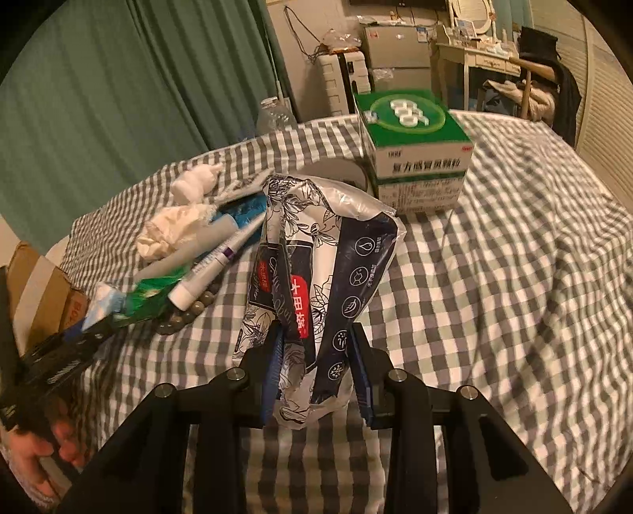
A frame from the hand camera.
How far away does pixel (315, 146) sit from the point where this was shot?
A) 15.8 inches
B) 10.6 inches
B
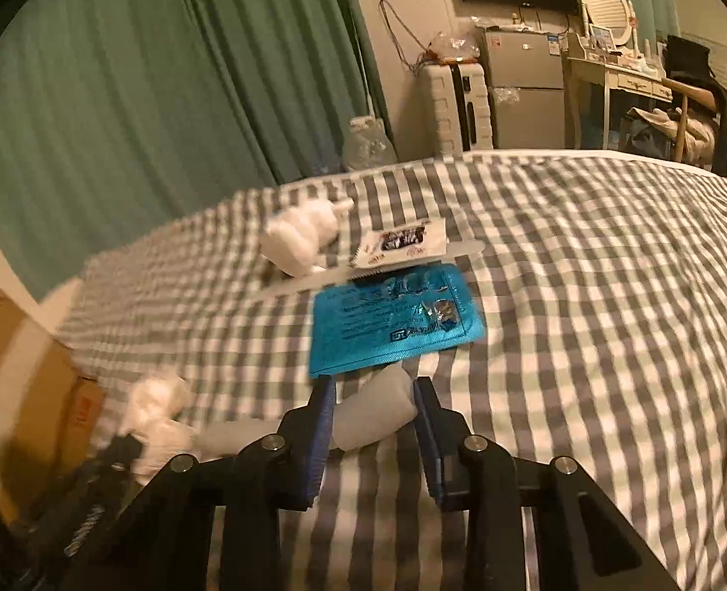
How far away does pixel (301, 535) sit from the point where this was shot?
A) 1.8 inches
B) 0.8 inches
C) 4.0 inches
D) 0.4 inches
C
